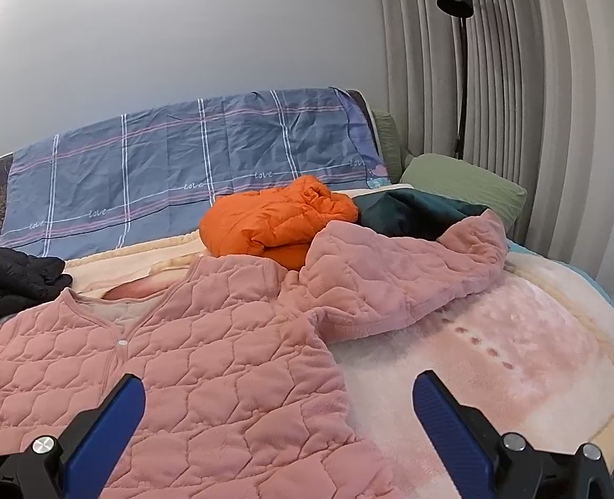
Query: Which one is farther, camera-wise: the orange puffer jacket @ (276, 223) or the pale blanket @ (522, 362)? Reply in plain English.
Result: Of the orange puffer jacket @ (276, 223) and the pale blanket @ (522, 362), the more remote from the camera is the orange puffer jacket.
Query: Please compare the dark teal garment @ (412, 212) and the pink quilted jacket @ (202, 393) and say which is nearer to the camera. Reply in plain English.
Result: Between the pink quilted jacket @ (202, 393) and the dark teal garment @ (412, 212), the nearer to the camera turns out to be the pink quilted jacket.
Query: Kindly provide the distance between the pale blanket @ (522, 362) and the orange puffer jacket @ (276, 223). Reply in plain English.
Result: The Euclidean distance from the pale blanket @ (522, 362) to the orange puffer jacket @ (276, 223) measures 36.8 cm.
